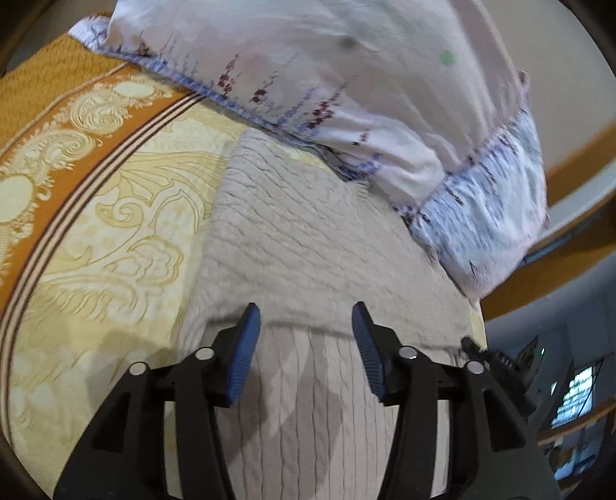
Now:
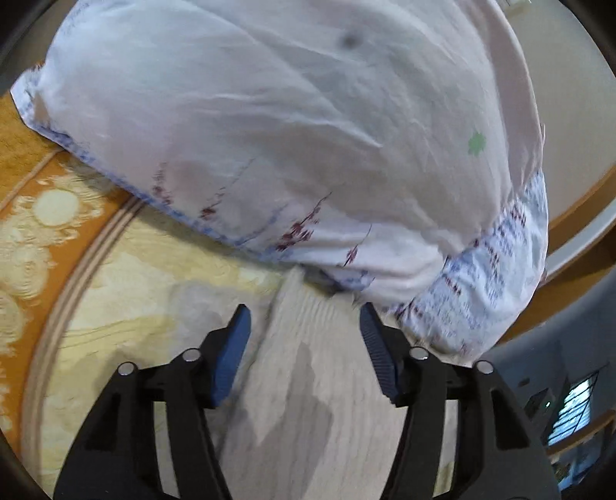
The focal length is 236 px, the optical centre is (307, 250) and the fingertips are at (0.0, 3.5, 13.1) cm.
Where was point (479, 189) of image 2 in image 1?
[459, 96]
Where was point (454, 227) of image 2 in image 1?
[446, 132]
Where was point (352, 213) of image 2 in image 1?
[363, 103]
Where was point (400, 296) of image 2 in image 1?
[407, 189]
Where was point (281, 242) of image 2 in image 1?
[312, 118]
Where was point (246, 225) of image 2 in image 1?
[288, 102]
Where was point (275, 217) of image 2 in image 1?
[310, 94]
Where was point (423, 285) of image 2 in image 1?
[427, 184]
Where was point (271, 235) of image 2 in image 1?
[305, 110]
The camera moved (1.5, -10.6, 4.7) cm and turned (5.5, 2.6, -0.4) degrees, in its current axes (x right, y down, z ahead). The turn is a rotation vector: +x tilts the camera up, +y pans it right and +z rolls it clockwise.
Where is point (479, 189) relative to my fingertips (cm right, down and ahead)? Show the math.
Same point in image 1: (459, 96)
Lens distortion: too large to triangulate
Depth by eye: about 16.8 cm
Right of the camera: about 15.7 cm
Down from the camera: about -5.6 cm
Offset = (right, down, depth) - fingertips = (15.7, -5.6, 16.8) - (0.0, 3.5, 13.1) = (15.7, -9.1, 3.7) cm
Between the fingers? no
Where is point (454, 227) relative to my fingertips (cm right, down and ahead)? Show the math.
Same point in image 1: (446, 132)
Lens distortion: too large to triangulate
Depth by eye: about 21.9 cm
Right of the camera: about 16.0 cm
Down from the camera: about -2.5 cm
Offset = (right, down, depth) - fingertips = (16.0, -2.5, 21.9) - (0.0, 3.5, 13.1) = (16.0, -6.0, 8.8) cm
Between the fingers? no
